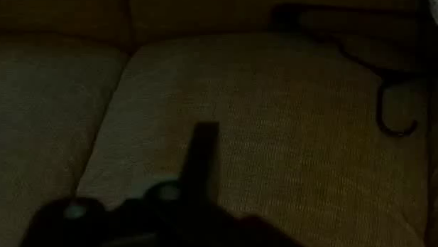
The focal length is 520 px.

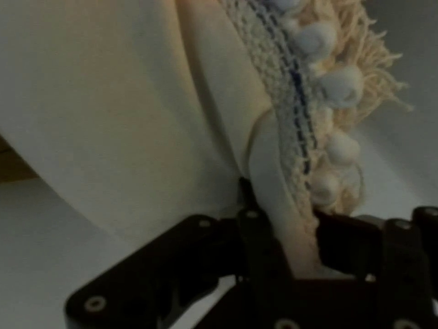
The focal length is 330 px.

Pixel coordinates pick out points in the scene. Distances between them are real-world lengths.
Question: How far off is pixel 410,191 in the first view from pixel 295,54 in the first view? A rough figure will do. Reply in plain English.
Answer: Taking depth into account, pixel 295,54 in the first view and pixel 410,191 in the first view are 28cm apart.

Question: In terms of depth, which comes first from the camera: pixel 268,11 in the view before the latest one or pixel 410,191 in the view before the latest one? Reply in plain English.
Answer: Comparing pixel 268,11 in the view before the latest one with pixel 410,191 in the view before the latest one, the nearer to the camera is pixel 410,191 in the view before the latest one.

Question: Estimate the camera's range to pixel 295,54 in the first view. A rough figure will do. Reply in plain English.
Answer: The camera sees pixel 295,54 in the first view at a depth of 83cm.

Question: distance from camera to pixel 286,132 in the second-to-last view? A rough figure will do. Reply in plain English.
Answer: The depth of pixel 286,132 in the second-to-last view is 72cm.

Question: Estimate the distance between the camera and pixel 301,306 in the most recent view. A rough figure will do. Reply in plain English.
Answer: From the look of it, pixel 301,306 in the most recent view is 8cm from the camera.

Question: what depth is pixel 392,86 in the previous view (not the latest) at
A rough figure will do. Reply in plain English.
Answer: The distance between the camera and pixel 392,86 in the previous view (not the latest) comes out to 78cm.

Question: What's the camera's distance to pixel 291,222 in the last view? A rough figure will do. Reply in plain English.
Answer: In camera coordinates, pixel 291,222 in the last view has a depth of 13cm.

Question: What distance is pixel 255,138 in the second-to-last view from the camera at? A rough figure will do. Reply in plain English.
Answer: The picture puts pixel 255,138 in the second-to-last view at a depth of 73cm.

